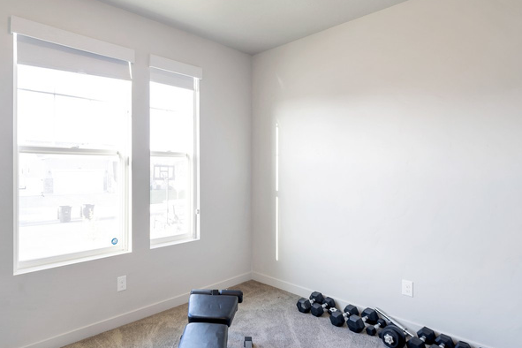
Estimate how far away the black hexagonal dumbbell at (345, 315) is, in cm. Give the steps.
Opposite edges: (329, 319), (359, 311)
True size ≈ 26.7 cm
Size in the image = √((359 - 329)² + (319 - 311)²) = 31 px
Focal length ≈ 340 px
Depth = focal length × true size / size in the image = 340 × 26.7 / 31 = 292.8 cm
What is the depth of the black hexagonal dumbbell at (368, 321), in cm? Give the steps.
Opposite edges: (345, 322), (386, 322)
True size ≈ 34.3 cm
Size in the image = 386 - 345 = 41 px
Depth = focal length × true size / size in the image = 340 × 34.3 / 41 = 284.4 cm
